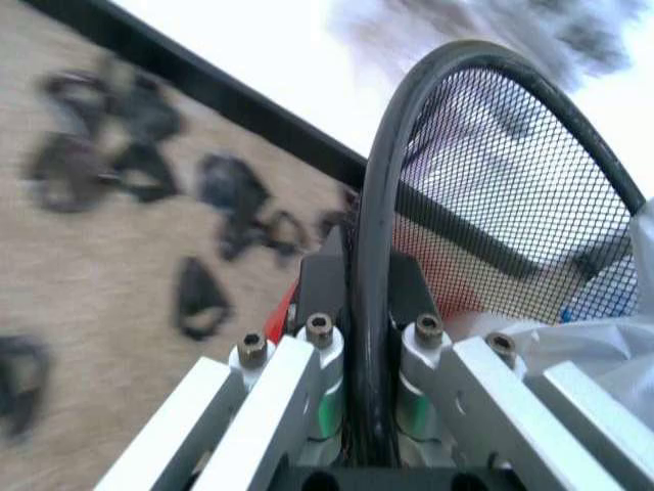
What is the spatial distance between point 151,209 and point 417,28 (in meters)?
0.29

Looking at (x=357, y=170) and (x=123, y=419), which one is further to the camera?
(x=357, y=170)

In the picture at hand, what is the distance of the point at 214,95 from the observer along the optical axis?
0.40 meters

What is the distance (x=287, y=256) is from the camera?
421mm

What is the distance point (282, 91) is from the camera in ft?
1.30

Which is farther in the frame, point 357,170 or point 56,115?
point 357,170

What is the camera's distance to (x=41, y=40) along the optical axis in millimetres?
329

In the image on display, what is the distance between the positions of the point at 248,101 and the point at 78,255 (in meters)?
0.22

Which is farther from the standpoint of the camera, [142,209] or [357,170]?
[357,170]

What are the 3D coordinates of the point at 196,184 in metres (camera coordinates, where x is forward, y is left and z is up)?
(0.377, 0.147, 0.053)

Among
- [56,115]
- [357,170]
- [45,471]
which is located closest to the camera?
[45,471]

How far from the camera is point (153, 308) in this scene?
1.053ft

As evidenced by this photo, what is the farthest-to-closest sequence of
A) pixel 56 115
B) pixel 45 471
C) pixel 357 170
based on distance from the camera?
pixel 357 170, pixel 56 115, pixel 45 471

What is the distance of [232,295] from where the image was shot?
1.207 feet

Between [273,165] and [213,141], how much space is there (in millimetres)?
79

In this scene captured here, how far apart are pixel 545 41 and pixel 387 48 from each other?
0.14 m

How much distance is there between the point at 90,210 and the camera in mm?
313

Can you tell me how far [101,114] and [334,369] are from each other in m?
0.37

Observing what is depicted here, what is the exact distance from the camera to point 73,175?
1.028 feet

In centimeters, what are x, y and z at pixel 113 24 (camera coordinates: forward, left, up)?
(34.3, 22.2, 17.4)

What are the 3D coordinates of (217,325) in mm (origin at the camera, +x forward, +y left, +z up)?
(350, 115, -62)

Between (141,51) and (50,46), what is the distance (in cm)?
8.2

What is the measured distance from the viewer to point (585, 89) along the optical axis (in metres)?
0.31
